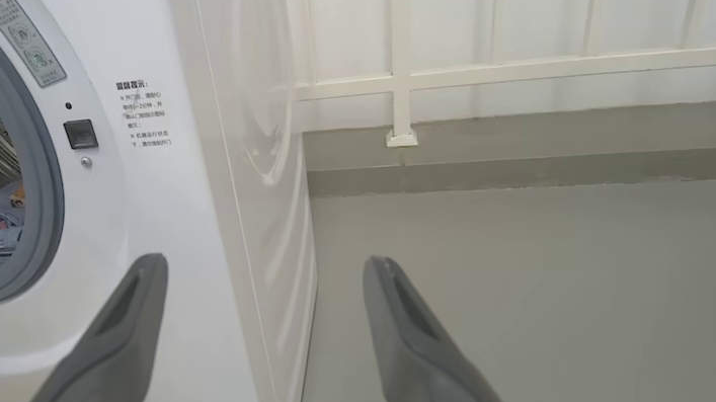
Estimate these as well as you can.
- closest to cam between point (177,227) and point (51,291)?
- point (177,227)
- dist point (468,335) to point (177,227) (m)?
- 0.565 meters
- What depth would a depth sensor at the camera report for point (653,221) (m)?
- 1.063 meters
